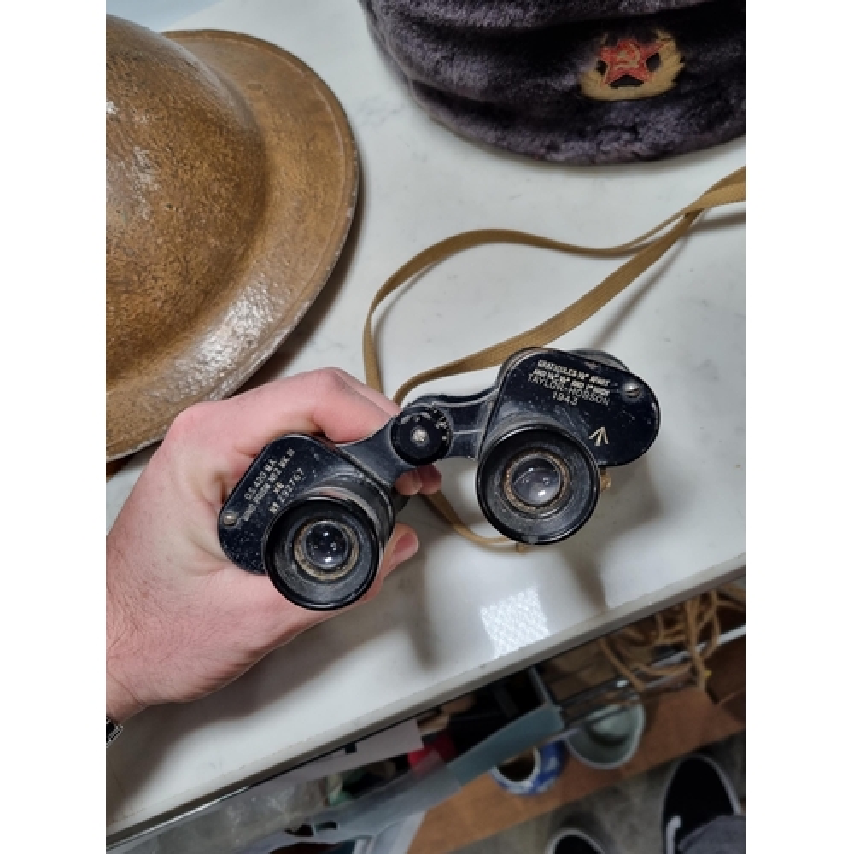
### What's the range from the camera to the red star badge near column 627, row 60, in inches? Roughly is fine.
It's roughly 23 inches from the lens.

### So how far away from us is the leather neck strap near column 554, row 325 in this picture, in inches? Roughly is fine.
24 inches from the camera.

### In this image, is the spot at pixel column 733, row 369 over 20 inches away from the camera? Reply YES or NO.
YES

